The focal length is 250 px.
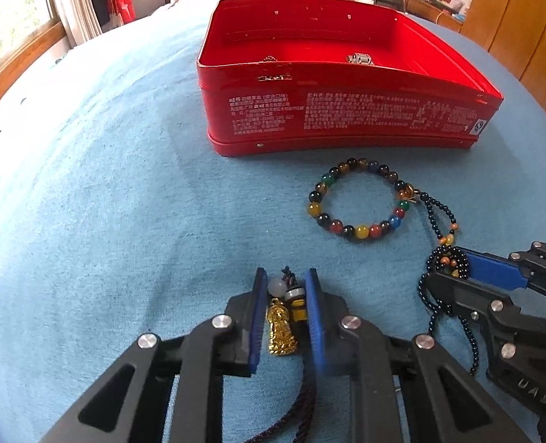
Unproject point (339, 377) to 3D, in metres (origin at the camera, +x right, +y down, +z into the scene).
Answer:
(0.032, 0.078, 0.100)

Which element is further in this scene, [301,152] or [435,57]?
[435,57]

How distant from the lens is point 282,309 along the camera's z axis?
0.358ft

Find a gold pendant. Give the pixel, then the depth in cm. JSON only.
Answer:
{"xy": [280, 328], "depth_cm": 10.5}

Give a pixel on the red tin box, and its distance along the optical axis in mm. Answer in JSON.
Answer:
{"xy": [345, 116], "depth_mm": 138}

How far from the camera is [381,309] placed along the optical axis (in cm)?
11.6

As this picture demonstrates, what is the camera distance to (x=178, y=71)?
0.22m

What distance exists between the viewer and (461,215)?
0.14 meters

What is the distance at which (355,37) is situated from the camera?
26.0cm

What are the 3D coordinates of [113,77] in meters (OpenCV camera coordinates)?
(-0.219, -0.193, 0.234)

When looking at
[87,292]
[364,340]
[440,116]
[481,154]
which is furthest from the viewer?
[481,154]

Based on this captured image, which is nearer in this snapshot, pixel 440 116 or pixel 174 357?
pixel 174 357

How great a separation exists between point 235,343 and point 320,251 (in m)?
0.07

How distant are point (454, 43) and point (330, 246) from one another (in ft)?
2.28

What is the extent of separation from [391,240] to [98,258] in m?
0.18

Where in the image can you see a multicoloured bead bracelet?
[359, 199]

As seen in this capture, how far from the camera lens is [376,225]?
131 mm

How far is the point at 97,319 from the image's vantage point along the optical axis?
109mm

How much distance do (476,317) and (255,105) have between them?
162mm

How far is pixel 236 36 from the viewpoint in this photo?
9.79 inches
